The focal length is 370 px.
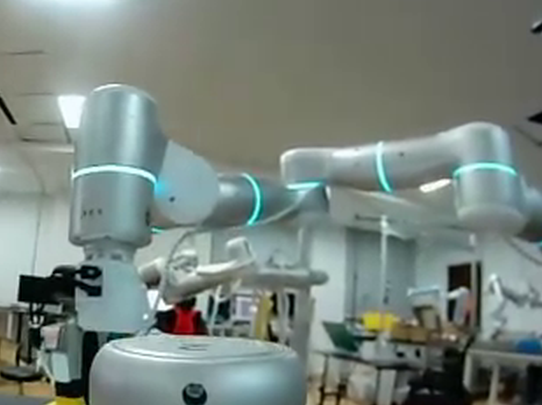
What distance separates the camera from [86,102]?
1.298ft

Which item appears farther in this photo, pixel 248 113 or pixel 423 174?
pixel 248 113

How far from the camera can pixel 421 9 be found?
1895 mm

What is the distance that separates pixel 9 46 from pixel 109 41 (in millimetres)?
729

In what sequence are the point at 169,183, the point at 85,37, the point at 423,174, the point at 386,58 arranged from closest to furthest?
the point at 169,183 → the point at 423,174 → the point at 85,37 → the point at 386,58

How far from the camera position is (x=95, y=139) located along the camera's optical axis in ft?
1.227

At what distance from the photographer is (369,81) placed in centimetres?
269.5

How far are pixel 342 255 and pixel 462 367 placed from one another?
3.122 metres

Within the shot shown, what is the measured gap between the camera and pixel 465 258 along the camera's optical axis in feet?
16.864

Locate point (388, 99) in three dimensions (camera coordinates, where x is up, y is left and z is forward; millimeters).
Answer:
(873, -975, 2880)

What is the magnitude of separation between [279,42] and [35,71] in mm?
1802

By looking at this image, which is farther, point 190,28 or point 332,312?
point 332,312

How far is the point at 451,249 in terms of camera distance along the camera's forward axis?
208.93 inches

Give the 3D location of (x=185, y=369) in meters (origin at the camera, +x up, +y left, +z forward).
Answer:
(-0.031, 0.016, 0.064)

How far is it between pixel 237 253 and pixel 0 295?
391.0 centimetres

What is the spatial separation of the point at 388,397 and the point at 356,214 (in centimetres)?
322.0

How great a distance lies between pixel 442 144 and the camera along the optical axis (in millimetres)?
625

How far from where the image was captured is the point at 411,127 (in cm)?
326.4

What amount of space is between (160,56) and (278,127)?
53.45 inches

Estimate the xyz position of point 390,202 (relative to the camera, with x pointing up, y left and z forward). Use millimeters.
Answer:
(51, -1603, 4836)

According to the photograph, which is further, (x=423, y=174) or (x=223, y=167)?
(x=223, y=167)

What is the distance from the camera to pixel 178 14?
204.0cm

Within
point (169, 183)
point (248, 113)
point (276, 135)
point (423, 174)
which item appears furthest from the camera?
point (276, 135)
